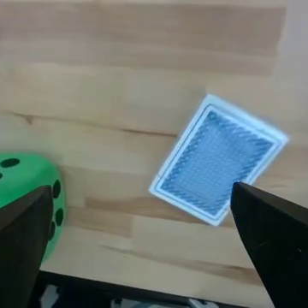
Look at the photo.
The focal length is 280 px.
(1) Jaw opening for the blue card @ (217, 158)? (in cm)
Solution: 6.7 cm.
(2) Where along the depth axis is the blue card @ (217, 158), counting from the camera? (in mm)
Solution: 211 mm.
